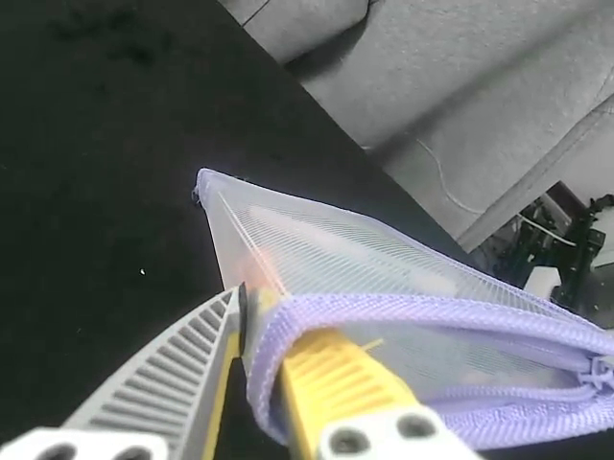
Prompt: How far apart are the spot at <99, 271> and the spot at <448, 199> in real space, point to point?
[A] 49.7 cm [B] 83.4 cm
Response: A

Prompt: the spot at <99, 271> or the spot at <484, 171> nearer to camera
[A] the spot at <99, 271> [B] the spot at <484, 171>
Response: A

Prompt: Report the depth value at the spot at <200, 95>.
[A] 40.2 cm [B] 22.0 cm [C] 73.4 cm [D] 12.0 cm
Response: A

Prompt: Check: the spot at <302, 156> nearer than 20 cm to camera?
[A] Yes [B] No
Response: B

Prompt: Need depth of the spot at <306, 341> from the camera.
[A] 6.3 cm [B] 10.5 cm [C] 3.8 cm
Response: B

